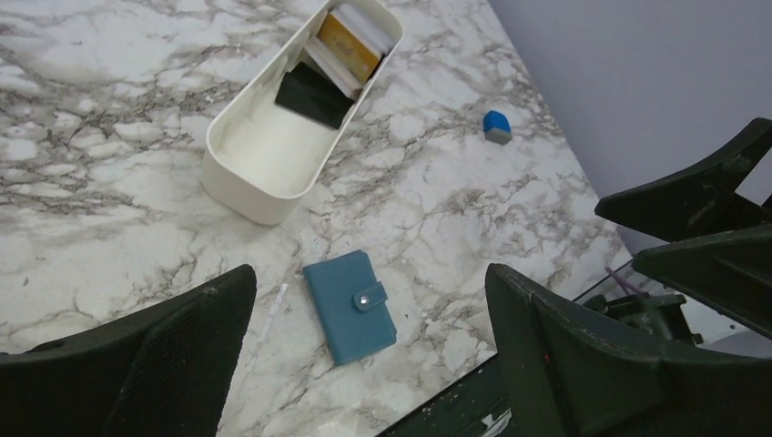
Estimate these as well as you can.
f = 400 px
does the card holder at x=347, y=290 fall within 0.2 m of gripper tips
no
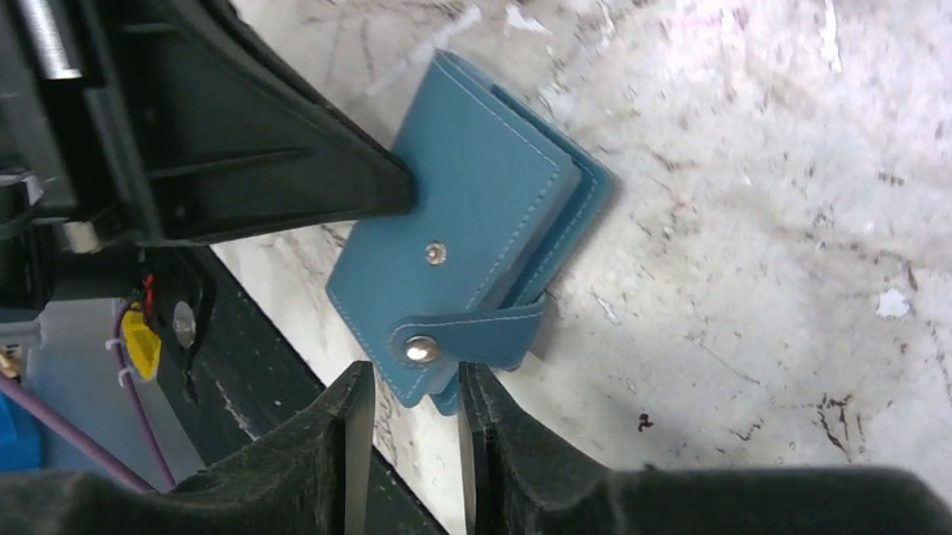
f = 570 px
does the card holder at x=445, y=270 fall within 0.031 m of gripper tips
no
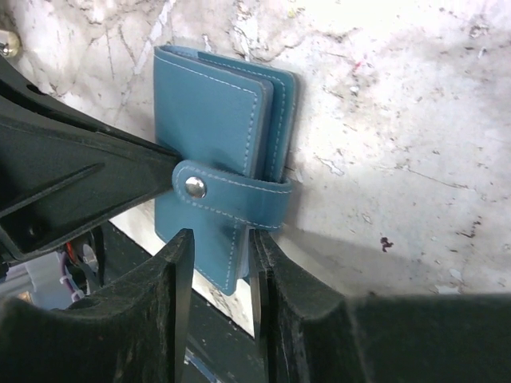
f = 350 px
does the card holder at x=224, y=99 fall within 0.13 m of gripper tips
yes
